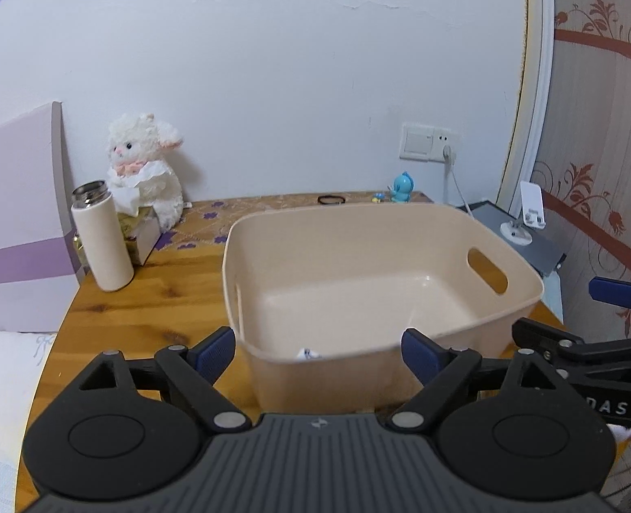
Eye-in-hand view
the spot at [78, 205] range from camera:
0.298 meters.
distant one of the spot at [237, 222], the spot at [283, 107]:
The spot at [283, 107].
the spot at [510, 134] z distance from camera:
0.715 meters.
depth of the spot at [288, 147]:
0.620 meters.
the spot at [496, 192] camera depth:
0.825 meters.
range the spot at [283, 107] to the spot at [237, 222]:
0.378 meters.
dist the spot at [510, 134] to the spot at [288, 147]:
0.660 meters.
